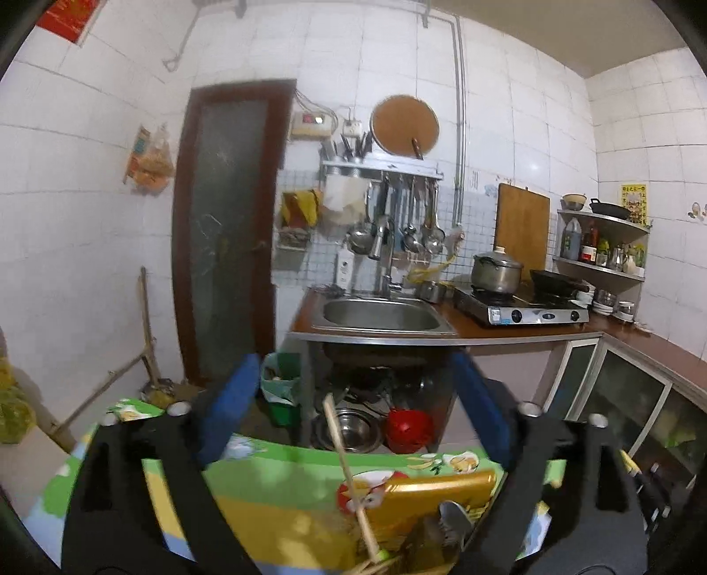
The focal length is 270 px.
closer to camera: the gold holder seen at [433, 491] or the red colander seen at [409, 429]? the gold holder
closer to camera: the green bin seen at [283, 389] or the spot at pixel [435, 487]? the spot at pixel [435, 487]
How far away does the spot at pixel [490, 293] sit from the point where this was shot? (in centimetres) Approximately 114.5 centimetres.
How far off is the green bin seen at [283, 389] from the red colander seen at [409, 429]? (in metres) I'd say 0.591 metres.
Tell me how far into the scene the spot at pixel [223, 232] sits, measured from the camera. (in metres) I'd estimate 1.333 metres.
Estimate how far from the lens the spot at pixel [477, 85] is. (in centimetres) Depth: 122.4 centimetres.
